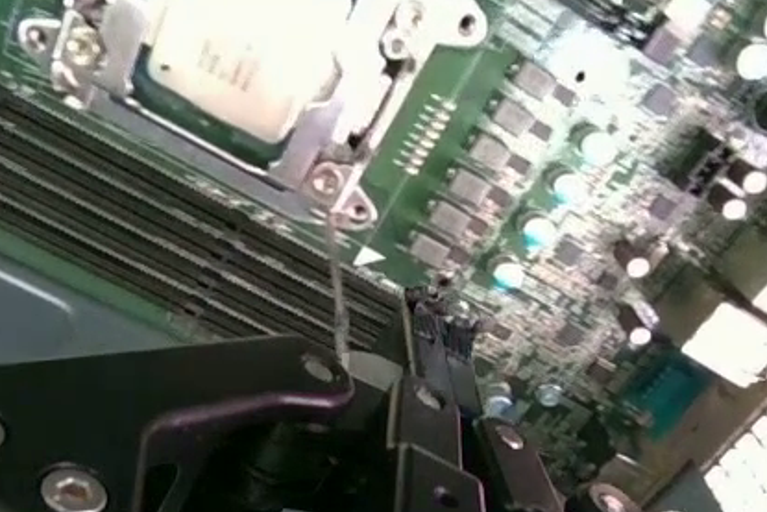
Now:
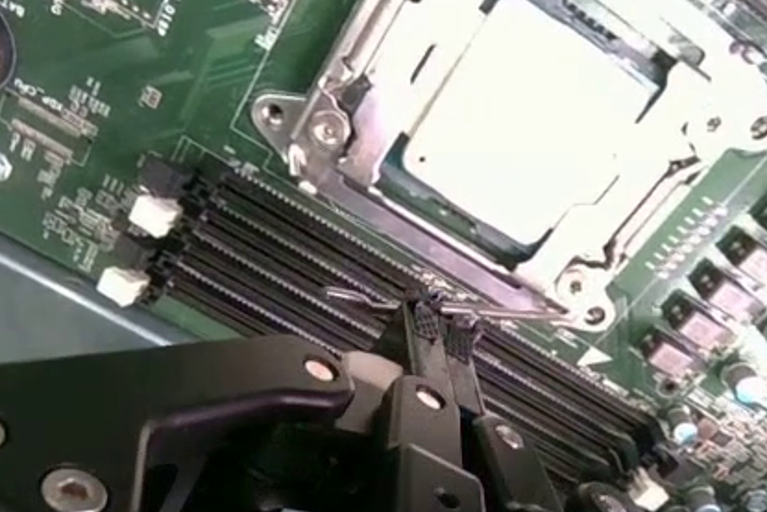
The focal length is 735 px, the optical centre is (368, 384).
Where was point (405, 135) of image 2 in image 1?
[146, 46]
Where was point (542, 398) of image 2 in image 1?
[330, 300]
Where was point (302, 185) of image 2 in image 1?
[69, 101]
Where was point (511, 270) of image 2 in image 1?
[266, 171]
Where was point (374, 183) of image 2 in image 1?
[128, 94]
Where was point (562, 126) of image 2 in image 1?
[282, 29]
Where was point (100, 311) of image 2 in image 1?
out of view
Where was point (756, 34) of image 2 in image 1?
out of view
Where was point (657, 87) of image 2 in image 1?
out of view
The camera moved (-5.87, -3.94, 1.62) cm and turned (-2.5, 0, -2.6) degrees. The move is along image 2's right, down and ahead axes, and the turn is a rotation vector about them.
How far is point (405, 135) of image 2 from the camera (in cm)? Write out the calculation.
In image 1: (146, 46)
Lens distortion: small
With the camera's turn undone = (146, 46) rotated by (2.5, 0, 2.6) degrees = (158, -4)
Shift in x = 158 - 405 = -247 px
Pixels from centre = 158 - 368 = -210 px
Depth = (focal length * move right - pixels from centre * move ahead) / shift = (735 * (-5.87) - (-210) * 1.62) / (-247) = (-4314.45 - (-340.2)) / (-247) = -3974.25 / (-247) = 16.1 cm
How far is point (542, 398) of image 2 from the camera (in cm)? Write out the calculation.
In image 1: (330, 300)
Lens distortion: small
With the camera's turn undone = (330, 300) rotated by (2.5, 0, 2.6) degrees = (334, 266)
Shift in x = 334 - 542 = -208 px
Pixels from centre = 334 - 368 = -34 px
Depth = (focal length * move right - pixels from centre * move ahead) / shift = (735 * (-5.87) - (-34) * 1.62) / (-208) = (-4314.45 - (-55.08)) / (-208) = -4259.37 / (-208) = 20.5 cm
